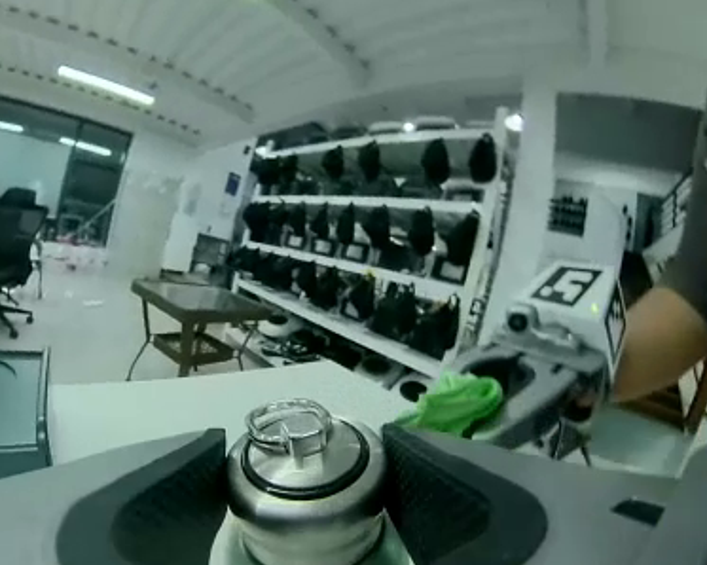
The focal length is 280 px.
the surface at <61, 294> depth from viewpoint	2.16 m
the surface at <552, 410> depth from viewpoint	0.18 m
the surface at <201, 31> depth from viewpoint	1.94 m
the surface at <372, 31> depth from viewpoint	1.92 m
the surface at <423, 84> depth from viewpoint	2.17 m
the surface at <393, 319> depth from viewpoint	1.69 m
